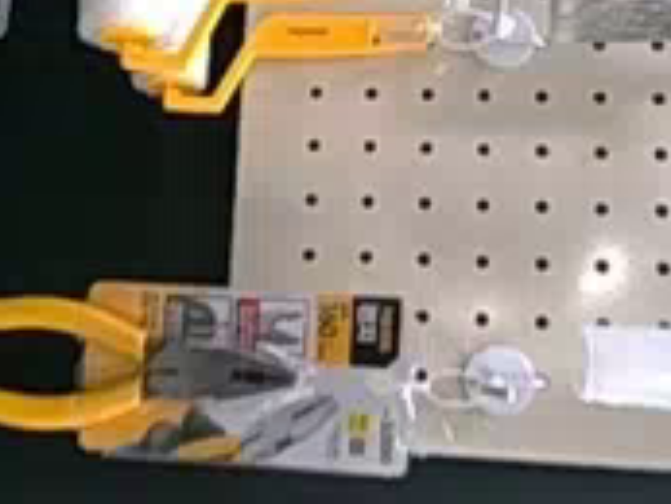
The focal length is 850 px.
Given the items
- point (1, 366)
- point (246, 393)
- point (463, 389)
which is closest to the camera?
point (246, 393)

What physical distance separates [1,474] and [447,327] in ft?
0.850

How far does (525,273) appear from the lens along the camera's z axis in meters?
0.434

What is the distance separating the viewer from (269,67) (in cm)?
45.0

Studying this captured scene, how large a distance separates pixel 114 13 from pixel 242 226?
5.40 inches

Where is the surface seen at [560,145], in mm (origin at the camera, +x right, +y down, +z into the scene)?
(112, -55, 443)

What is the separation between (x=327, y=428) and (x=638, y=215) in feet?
0.665

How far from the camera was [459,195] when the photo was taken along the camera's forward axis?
1.442 ft

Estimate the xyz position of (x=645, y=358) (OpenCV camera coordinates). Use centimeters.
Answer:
(11.8, 4.1, 34.1)

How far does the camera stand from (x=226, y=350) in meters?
0.339

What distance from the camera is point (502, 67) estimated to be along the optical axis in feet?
1.471

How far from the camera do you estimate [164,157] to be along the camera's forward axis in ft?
1.585

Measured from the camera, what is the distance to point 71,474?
0.457 metres

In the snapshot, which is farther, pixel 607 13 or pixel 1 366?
pixel 1 366

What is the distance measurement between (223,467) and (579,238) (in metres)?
0.220

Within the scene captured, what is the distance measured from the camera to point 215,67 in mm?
482

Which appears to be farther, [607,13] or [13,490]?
[13,490]

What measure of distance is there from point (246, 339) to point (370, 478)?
0.143 meters

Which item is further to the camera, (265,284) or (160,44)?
(265,284)

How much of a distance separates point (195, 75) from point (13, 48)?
15.4cm

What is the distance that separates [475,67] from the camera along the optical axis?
17.67 inches

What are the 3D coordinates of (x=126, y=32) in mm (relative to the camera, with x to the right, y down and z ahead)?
(-89, -93, 345)

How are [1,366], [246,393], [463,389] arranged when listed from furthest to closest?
[1,366], [463,389], [246,393]
